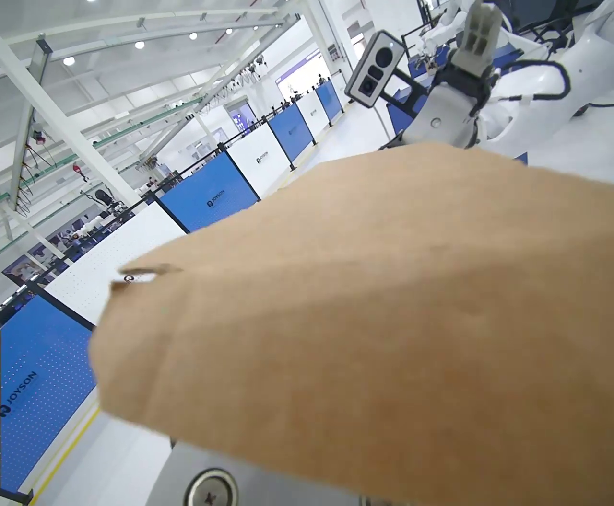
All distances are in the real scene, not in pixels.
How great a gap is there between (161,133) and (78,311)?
5094mm

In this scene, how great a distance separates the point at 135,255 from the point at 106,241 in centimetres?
29.7

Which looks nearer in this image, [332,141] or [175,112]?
[332,141]

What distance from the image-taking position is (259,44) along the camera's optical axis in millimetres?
5948

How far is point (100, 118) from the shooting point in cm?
442.1

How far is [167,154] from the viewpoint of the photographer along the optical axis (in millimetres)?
5393

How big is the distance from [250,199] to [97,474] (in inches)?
137.72

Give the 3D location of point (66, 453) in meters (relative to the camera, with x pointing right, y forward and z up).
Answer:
(-1.955, 1.670, -1.631)

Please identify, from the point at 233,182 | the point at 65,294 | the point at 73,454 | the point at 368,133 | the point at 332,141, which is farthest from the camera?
the point at 332,141

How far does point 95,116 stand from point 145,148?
1194 millimetres

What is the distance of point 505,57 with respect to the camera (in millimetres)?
913

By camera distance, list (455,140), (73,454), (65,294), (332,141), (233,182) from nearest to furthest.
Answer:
(455,140)
(73,454)
(65,294)
(233,182)
(332,141)

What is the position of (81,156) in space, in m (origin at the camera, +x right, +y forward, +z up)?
(-2.349, 2.325, 1.107)

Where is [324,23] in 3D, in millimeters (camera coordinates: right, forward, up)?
(693, 5735, 6275)

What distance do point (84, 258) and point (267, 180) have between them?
289.1cm

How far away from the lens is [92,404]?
1944 mm

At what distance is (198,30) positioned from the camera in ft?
14.036

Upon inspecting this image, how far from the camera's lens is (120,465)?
1.368 m

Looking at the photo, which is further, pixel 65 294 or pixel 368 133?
pixel 368 133

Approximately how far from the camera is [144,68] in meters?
4.571

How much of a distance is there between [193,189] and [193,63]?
4714 millimetres

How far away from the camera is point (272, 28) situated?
585.0 centimetres
